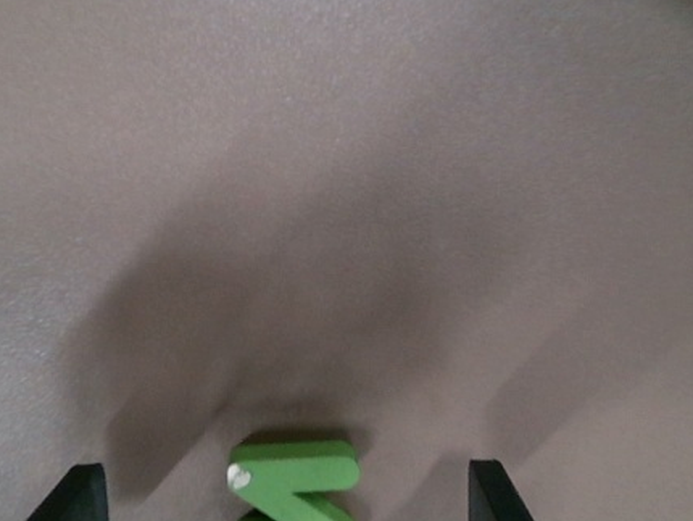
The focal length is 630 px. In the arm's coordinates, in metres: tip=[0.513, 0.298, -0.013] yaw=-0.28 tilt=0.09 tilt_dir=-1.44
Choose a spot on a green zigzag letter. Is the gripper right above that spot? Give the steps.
Green zigzag letter: at (295, 507)
Going straight down, the gripper lands at: (287, 473)
Offset right in the picture: about 0.002 m
Offset up in the picture: about 0.000 m
Picture right, in the arm's axes = (cos(yaw), sin(yaw)) = (cos(-0.28), sin(-0.28)) = (0.961, -0.276)
Picture up, in the arm's axes = (-sin(yaw), cos(yaw)) = (0.276, 0.961)
Move = offset right * picture right + offset up * picture up = 0.002 * (0.961, -0.276) + 0.000 * (0.276, 0.961) = (0.002, -0.001) m
Target = tip + move = (0.513, 0.298) + (0.002, -0.001) = (0.515, 0.297) m
Distance to move = sqrt(0.002^2 + (-0.001)^2) = 0.002 m
Lined up (within 0.02 m)? 0.002 < 0.02, so yes
